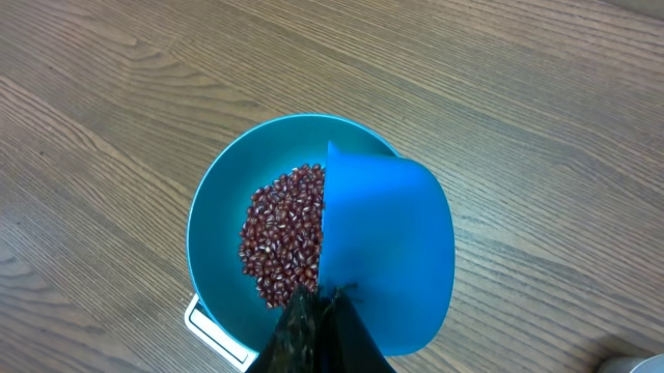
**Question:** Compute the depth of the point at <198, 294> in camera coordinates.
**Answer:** 22.7 centimeters

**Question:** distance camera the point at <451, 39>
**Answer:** 34.4 centimeters

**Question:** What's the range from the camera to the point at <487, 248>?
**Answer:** 30.0 centimeters

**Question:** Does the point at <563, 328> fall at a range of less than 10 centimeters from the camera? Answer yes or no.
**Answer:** No

